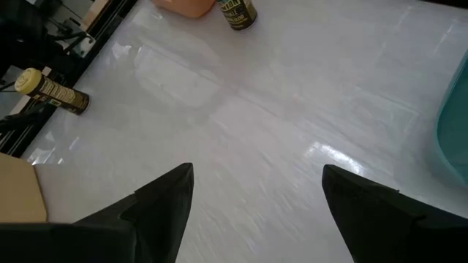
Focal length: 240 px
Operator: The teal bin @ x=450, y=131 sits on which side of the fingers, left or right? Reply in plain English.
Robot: Pretty sure it's right.
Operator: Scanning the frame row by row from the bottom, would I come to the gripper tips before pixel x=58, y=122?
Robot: Yes.
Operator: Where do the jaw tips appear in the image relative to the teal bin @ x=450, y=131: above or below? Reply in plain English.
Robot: The jaw tips appear below the teal bin @ x=450, y=131 in the image.
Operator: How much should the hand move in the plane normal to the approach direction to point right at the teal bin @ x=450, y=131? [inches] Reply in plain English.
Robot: Shift 7.8 in right and 0.9 in down.
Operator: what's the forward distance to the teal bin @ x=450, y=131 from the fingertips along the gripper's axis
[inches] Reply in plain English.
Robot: 4.7 in forward.
